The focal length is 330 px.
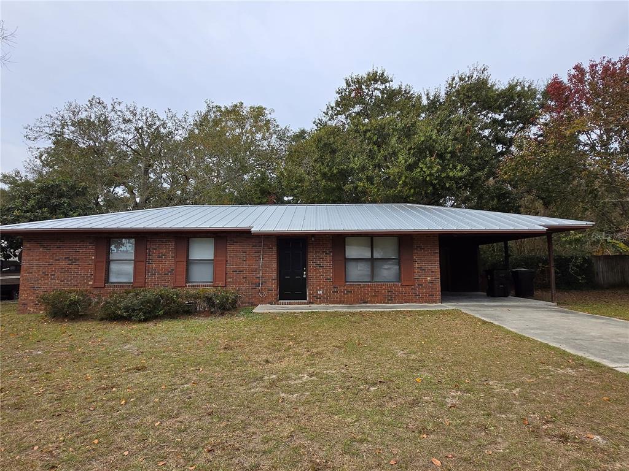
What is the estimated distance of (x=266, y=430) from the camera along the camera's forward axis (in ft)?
10.2

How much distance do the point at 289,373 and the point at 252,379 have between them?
1.73 feet

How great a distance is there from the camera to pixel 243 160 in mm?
22094

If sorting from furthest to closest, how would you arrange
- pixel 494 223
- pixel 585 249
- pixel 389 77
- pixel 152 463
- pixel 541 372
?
pixel 389 77 > pixel 585 249 > pixel 494 223 > pixel 541 372 > pixel 152 463

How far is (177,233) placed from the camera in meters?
10.3

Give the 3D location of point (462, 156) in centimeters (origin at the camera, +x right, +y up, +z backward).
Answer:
(734, 392, -1656)

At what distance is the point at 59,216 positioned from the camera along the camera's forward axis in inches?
594

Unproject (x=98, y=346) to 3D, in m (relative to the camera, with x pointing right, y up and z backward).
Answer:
(-4.02, -2.06, -6.21)

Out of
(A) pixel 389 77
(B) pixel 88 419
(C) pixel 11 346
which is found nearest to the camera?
(B) pixel 88 419

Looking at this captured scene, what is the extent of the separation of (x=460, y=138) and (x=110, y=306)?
16.3 metres

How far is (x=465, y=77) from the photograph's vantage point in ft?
59.9

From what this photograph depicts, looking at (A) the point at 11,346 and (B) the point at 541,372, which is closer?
(B) the point at 541,372

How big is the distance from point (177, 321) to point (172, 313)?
715mm

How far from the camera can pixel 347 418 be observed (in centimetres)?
333

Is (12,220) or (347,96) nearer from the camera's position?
(12,220)

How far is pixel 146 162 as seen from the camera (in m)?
22.1

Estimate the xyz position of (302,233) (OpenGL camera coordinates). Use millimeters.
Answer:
(-348, 63, -9695)

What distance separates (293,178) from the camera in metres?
19.6

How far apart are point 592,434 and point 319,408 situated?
2508 mm

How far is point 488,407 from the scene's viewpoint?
354 centimetres

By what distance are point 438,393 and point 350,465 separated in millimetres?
1762

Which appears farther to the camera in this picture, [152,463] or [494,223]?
[494,223]

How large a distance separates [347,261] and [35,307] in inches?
382
